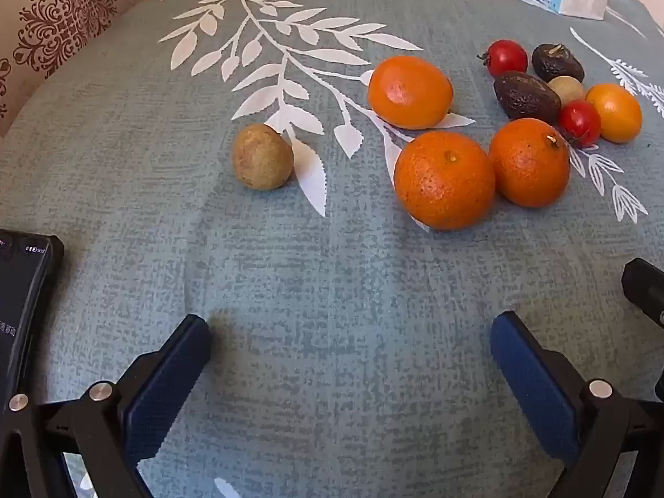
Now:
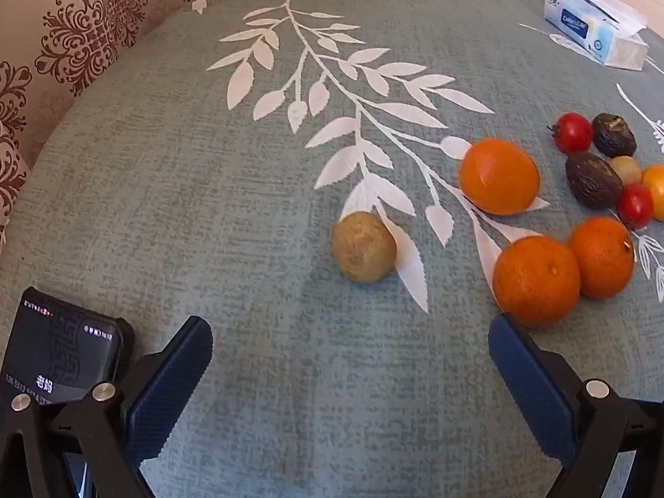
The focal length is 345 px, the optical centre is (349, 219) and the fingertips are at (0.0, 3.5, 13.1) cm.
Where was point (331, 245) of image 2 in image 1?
[233, 159]
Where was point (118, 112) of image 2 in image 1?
[79, 84]
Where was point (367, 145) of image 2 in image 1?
[288, 84]
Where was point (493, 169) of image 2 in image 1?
[398, 83]
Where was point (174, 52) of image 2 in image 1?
[133, 32]
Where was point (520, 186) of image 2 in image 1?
[428, 96]
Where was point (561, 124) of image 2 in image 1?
[491, 51]
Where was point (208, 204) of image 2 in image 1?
[142, 144]
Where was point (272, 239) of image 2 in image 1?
[189, 164]
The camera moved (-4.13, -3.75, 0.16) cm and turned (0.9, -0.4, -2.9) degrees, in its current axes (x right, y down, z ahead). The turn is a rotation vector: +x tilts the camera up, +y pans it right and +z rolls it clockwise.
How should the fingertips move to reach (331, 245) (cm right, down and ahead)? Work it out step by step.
Same point in image 1: (233, 159)
Lens distortion: small
Corrected for the turn = (233, 159) rotated by (-0.9, 0.4, 2.9) degrees = (239, 159)
Parallax in x = 239 - 331 = -92 px
Pixels from centre = 239 - 349 = -110 px
Depth = (focal length * move right - pixels from centre * move ahead) / parallax = (345 * (-4.13) - (-110) * 0.16) / (-92) = (-1424.85 - (-17.6)) / (-92) = -1407.25 / (-92) = 15.3 cm
Right of the camera = (x - centre x) * depth / focal length = (331 - 349) * 15.3 / 345 = -0.8 cm
Down from the camera = (y - centre y) * depth / focal length = (245 - 219) * 15.3 / 345 = 1.2 cm
Offset = (right, down, depth) - fingertips = (-0.8, 1.2, 15.3) - (0.0, 3.5, 13.1) = (-0.8, -2.3, 2.2) cm
If I closed now, would that point be between the fingertips? no
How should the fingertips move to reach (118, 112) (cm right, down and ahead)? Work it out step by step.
Same point in image 1: (79, 84)
Lens distortion: too large to triangulate
Depth ~ 19.1 cm
Right of the camera ~ -16.0 cm
Down from the camera ~ -7.4 cm
Offset = (right, down, depth) - fingertips = (-16.0, -7.4, 19.1) - (0.0, 3.5, 13.1) = (-16.0, -10.9, 6.0) cm
If I closed now, would that point be between the fingertips? no
